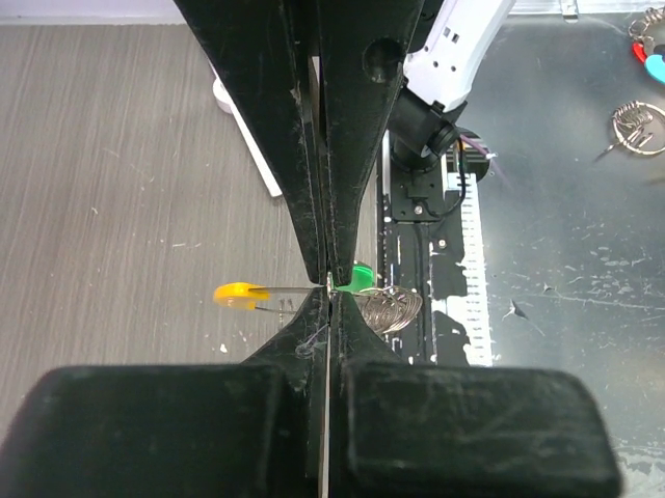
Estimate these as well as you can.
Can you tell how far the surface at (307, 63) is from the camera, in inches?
3.3 in
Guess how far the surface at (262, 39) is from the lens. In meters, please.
0.077 m
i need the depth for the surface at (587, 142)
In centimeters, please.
56.5 cm
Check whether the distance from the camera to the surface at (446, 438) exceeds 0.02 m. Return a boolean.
true
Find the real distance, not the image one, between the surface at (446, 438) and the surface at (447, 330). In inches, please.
19.4 in
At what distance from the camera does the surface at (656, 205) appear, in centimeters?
53.4 cm
